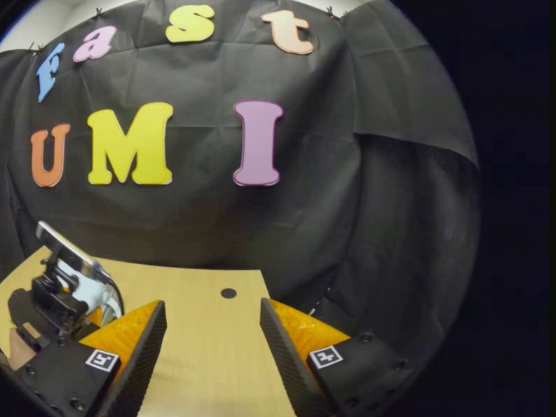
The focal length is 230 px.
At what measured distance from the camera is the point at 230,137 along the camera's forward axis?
71.6 cm

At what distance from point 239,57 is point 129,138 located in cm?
53.6

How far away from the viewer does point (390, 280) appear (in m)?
0.858

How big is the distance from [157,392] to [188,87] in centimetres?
101.4

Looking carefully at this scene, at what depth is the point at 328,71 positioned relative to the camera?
31.73 inches

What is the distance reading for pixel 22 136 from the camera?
50.4 centimetres

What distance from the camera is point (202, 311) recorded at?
2.000 feet

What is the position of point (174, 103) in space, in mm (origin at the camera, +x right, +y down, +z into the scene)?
(-318, -420, 659)

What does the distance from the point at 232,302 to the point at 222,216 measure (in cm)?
33.6

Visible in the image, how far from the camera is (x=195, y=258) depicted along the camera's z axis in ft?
2.700

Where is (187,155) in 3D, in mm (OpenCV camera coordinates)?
(-287, -206, 702)

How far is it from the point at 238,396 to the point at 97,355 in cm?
49.9

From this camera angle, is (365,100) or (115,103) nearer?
(115,103)

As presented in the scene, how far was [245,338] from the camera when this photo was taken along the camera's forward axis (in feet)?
1.748

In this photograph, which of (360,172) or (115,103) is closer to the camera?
(115,103)

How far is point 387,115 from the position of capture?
2.572 feet
